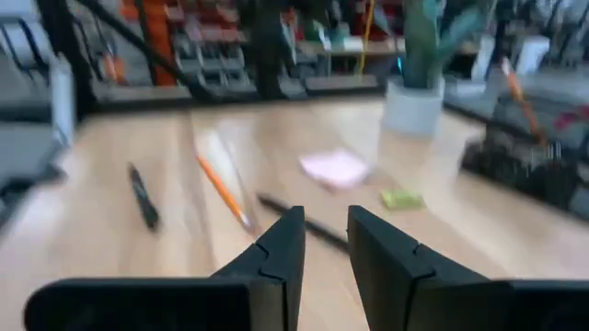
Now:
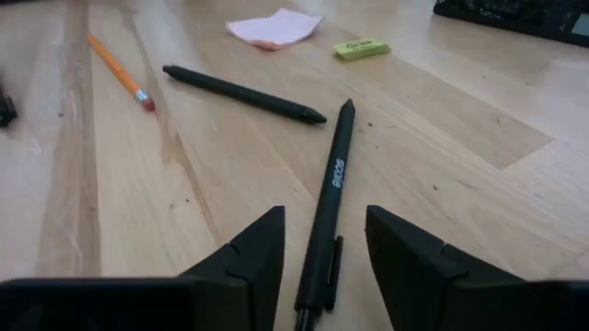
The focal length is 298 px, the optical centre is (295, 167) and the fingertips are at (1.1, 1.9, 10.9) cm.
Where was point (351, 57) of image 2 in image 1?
[393, 207]
